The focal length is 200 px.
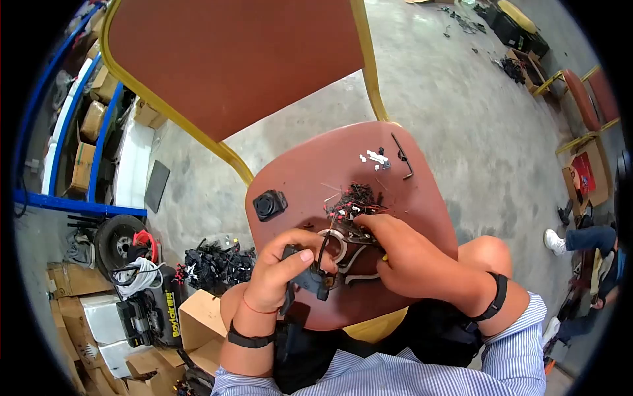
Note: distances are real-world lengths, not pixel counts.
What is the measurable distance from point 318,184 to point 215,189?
769mm

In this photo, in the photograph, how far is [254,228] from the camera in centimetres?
41.4

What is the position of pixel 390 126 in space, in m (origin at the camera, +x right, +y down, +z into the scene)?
(0.140, -0.153, 0.377)

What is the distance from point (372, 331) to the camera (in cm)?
48.4

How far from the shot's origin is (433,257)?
0.209 m

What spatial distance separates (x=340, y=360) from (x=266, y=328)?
217mm

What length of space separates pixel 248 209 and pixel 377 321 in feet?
1.586

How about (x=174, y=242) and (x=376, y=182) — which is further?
(x=174, y=242)

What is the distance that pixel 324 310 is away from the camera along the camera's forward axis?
0.344 meters

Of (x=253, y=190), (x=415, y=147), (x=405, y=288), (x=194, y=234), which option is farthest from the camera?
(x=194, y=234)

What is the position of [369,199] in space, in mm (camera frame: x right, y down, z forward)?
(87, -4, 362)

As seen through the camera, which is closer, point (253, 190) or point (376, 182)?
point (376, 182)

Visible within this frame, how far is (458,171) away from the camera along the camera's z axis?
29.55 inches

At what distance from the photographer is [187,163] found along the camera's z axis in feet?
3.348

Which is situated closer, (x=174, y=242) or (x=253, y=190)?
(x=253, y=190)

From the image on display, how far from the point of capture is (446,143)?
77.8 centimetres

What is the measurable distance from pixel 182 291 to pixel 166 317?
291 millimetres

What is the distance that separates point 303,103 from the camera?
0.924 m

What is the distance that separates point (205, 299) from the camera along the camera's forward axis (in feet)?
2.193

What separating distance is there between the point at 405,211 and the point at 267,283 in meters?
0.263

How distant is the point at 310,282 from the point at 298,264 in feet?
0.126

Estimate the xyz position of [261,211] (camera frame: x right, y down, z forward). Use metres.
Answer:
(-0.114, 0.019, 0.374)

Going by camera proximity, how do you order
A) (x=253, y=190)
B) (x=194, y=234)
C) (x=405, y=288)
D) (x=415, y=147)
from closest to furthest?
(x=405, y=288) < (x=415, y=147) < (x=253, y=190) < (x=194, y=234)
